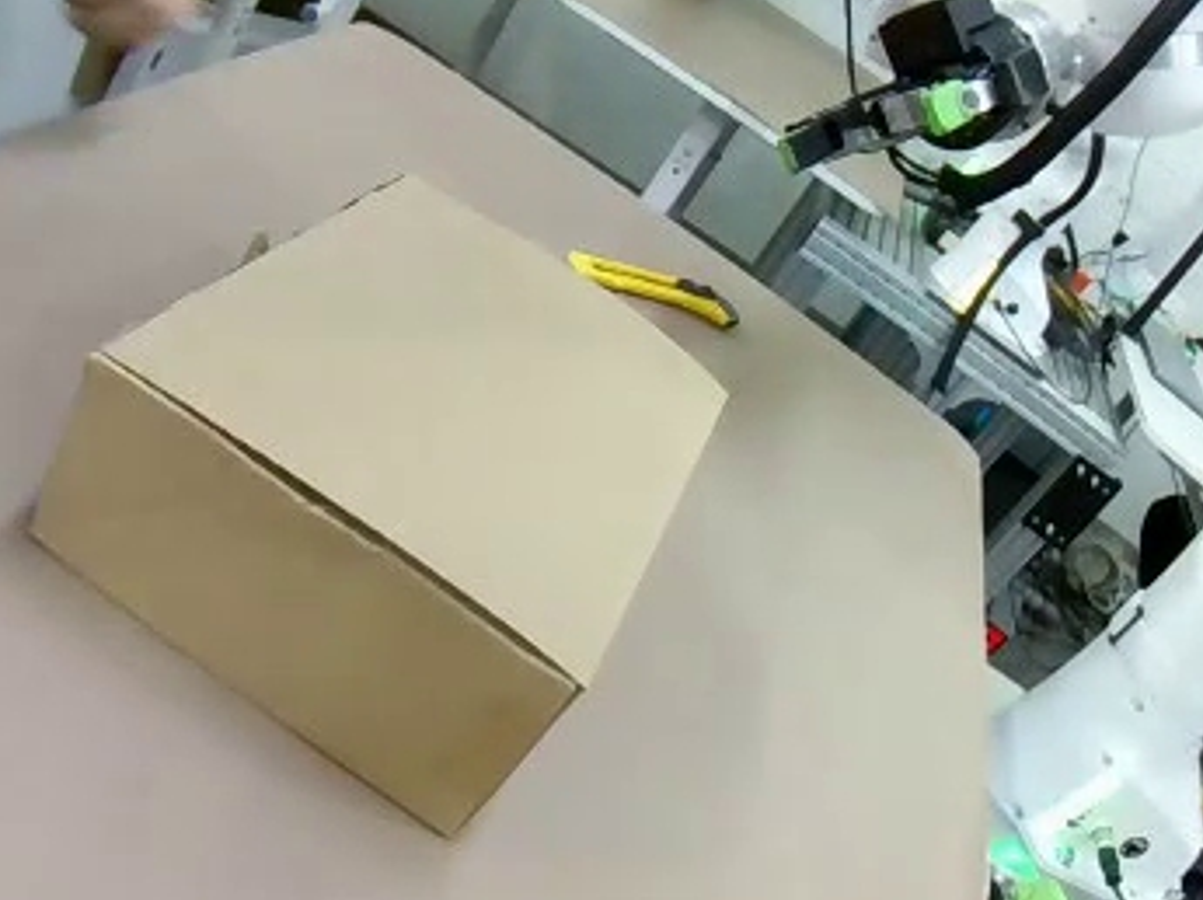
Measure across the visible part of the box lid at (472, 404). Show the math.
Actual size ≈ 17.5 cm
Endpoints: (262, 259), (661, 534)
Size in pixels = √((661 - 262)² + (534 - 259)²) = 485 px
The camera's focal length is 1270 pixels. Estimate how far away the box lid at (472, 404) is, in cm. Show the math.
Distance from the camera = focal length × actual size / size in pixels = 1270 × 17.5 / 485 = 45.8 cm
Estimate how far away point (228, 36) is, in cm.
117.9
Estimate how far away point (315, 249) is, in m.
0.472
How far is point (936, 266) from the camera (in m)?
1.809
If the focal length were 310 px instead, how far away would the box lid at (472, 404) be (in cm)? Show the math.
Distance from the camera = focal length × actual size / size in pixels = 310 × 17.5 / 485 = 11.2 cm
